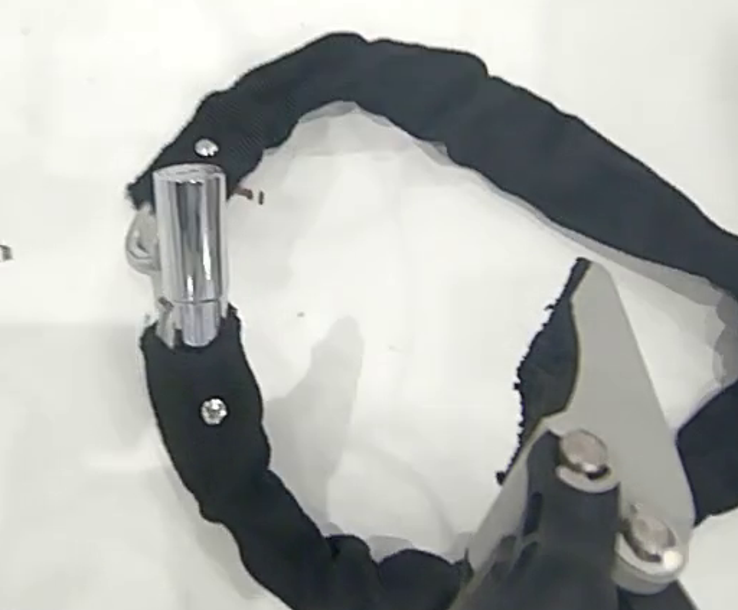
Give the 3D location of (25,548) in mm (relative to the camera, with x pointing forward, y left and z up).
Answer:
(186, 95, -70)

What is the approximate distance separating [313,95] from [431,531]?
13.9 centimetres

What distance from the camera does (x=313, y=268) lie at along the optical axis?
224 millimetres

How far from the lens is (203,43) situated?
8.68 inches

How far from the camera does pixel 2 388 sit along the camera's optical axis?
0.616 feet

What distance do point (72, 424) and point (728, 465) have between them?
0.652 ft

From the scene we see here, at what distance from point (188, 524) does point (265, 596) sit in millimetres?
30

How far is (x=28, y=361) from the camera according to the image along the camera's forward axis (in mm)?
191

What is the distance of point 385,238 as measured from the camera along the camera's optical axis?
0.764ft

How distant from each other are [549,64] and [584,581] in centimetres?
21.7

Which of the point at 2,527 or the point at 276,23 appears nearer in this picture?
the point at 2,527

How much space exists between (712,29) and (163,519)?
269mm

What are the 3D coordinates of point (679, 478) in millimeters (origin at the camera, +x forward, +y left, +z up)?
(101, -39, -22)

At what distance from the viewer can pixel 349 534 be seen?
7.87 inches

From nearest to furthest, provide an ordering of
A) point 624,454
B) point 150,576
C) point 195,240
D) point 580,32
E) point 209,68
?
point 624,454, point 195,240, point 150,576, point 209,68, point 580,32

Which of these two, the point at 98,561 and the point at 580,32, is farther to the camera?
the point at 580,32

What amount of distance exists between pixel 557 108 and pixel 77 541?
8.06 inches

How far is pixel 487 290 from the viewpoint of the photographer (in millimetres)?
242

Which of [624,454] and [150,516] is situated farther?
[150,516]

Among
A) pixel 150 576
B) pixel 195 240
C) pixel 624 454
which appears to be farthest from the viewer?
pixel 150 576

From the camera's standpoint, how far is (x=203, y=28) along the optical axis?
0.221 meters

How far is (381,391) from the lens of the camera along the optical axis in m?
0.226

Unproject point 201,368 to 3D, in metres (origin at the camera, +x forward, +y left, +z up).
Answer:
(0.183, 0.044, -0.017)
